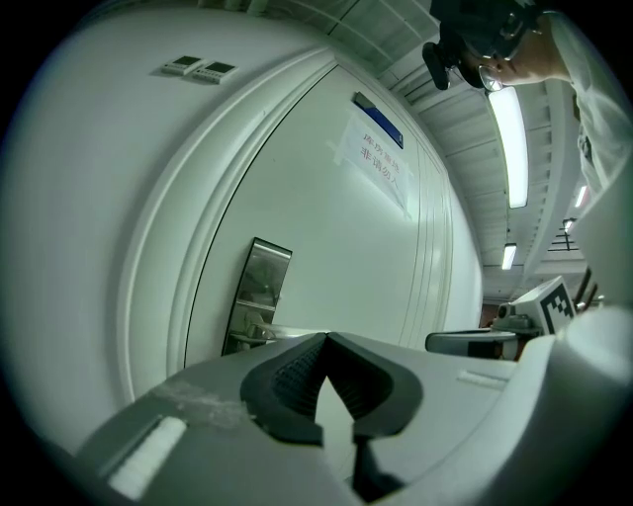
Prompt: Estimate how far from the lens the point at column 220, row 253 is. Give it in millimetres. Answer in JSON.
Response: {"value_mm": 198}

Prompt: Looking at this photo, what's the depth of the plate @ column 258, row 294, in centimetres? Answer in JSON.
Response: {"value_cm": 22.3}

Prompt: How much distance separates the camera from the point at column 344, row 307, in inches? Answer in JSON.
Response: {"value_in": 12.5}

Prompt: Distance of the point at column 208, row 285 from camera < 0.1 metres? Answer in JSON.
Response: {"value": false}

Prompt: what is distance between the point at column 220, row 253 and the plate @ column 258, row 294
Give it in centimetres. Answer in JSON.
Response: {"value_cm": 8.6}

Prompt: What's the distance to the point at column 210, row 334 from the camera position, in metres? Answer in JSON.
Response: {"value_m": 0.183}

